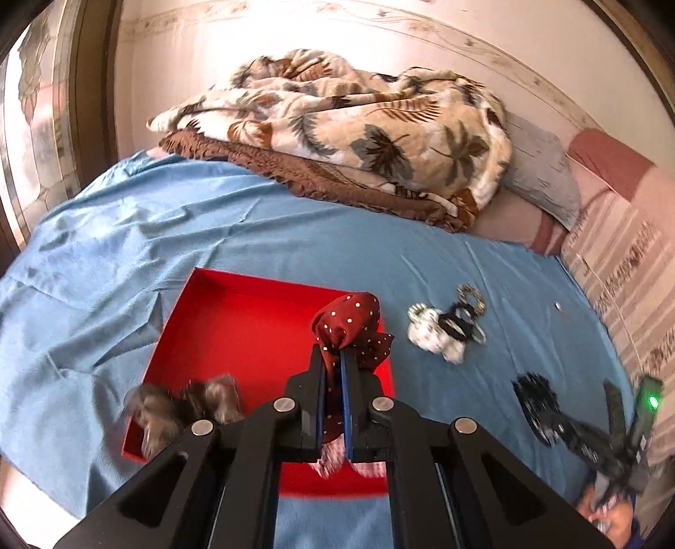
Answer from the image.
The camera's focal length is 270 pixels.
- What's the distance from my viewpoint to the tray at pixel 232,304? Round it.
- Relative to the camera, the tray at pixel 232,304 sits at a depth of 31 cm.
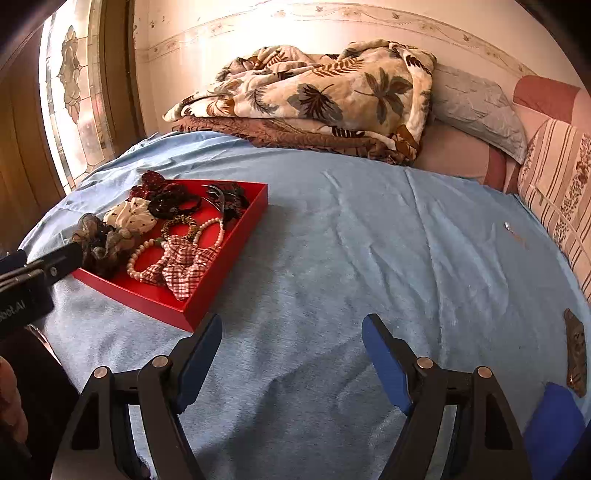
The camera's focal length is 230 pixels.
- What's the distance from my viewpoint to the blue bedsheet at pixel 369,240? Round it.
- Relative to the camera, the blue bedsheet at pixel 369,240 sits at a depth of 29 cm.
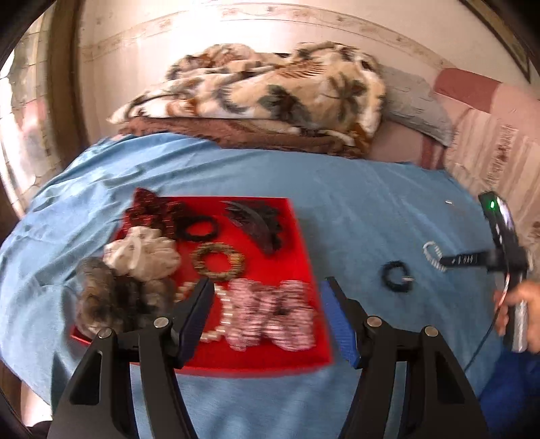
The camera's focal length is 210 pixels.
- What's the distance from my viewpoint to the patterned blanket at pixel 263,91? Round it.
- Relative to the camera, the patterned blanket at pixel 263,91 sits at a depth of 47 cm.
